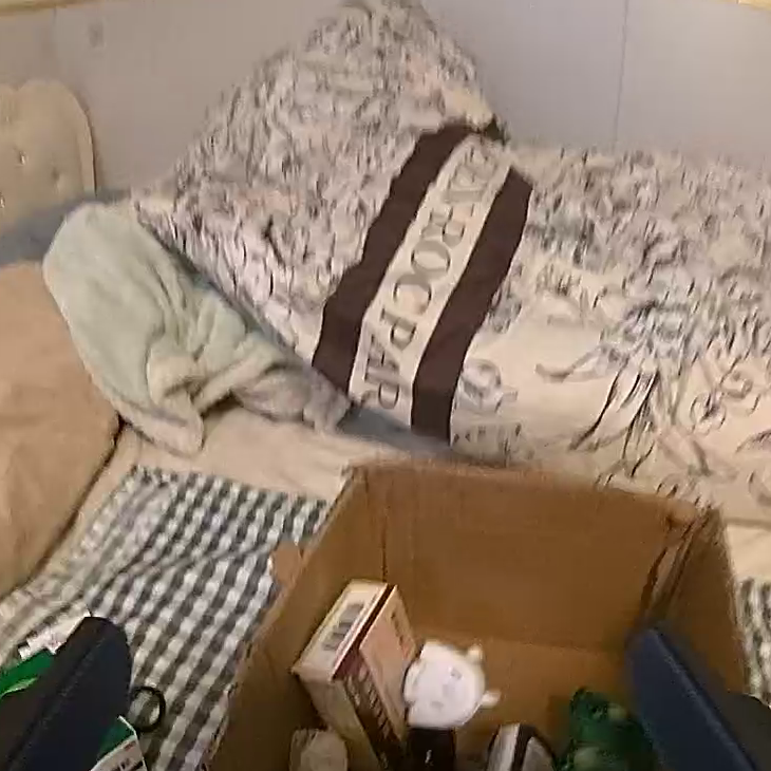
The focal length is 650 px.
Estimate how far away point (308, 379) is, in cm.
66.3
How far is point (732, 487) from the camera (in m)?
0.533
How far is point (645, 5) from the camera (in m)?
0.925
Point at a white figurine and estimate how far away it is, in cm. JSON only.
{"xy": [448, 691], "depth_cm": 35.0}
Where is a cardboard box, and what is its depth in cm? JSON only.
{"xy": [360, 653], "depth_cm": 33.0}
